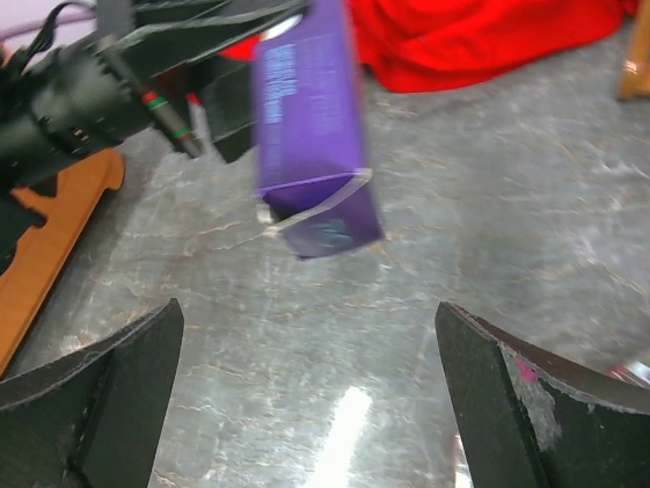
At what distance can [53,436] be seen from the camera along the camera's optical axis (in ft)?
0.245

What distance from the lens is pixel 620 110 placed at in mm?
349

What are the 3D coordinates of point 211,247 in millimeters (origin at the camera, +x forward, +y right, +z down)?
(426, -107, 3)

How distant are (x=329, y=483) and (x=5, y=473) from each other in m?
0.286

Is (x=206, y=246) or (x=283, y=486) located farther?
(x=206, y=246)

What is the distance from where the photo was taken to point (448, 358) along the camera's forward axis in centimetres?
13.7

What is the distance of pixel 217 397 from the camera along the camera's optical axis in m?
0.364

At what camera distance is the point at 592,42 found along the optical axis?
0.378m

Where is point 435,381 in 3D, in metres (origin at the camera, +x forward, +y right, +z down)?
(0.315, 0.076, 0.096)

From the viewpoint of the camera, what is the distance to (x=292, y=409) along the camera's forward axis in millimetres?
340

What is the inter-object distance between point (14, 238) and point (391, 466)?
275mm

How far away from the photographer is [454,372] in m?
0.133

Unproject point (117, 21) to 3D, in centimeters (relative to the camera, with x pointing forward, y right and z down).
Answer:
(20.6, -9.5, -10.2)

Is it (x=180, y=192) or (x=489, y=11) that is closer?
(x=489, y=11)

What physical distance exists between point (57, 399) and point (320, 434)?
0.276 meters

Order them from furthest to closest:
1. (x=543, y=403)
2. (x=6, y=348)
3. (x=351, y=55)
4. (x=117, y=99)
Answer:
1. (x=6, y=348)
2. (x=117, y=99)
3. (x=351, y=55)
4. (x=543, y=403)

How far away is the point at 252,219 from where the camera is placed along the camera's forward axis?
42.4 centimetres

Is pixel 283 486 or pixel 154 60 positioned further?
pixel 283 486

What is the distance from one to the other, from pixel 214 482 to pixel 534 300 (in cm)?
27.0

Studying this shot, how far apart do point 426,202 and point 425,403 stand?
15.7 centimetres

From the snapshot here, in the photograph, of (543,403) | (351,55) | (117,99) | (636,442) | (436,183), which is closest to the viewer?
(636,442)

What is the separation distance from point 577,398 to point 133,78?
0.215 metres

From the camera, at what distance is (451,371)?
0.135 metres
